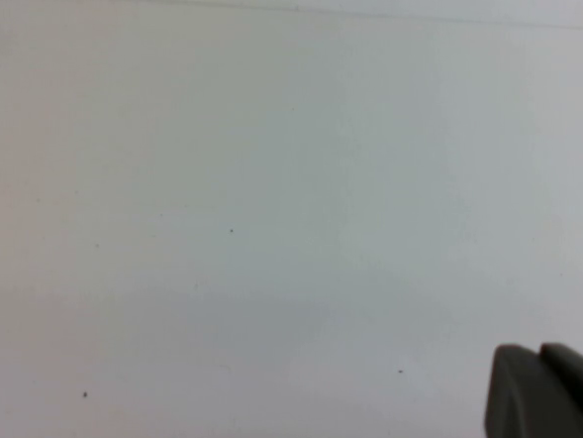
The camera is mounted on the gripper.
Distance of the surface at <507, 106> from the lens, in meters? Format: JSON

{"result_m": 0.453}

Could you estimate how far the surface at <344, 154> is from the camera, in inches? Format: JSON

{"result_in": 15.4}

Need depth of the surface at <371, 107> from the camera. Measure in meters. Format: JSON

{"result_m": 0.437}

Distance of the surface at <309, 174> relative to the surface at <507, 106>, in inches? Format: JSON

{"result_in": 7.1}

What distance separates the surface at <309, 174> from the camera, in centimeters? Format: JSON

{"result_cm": 37.4}

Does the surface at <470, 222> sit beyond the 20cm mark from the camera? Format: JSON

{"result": true}

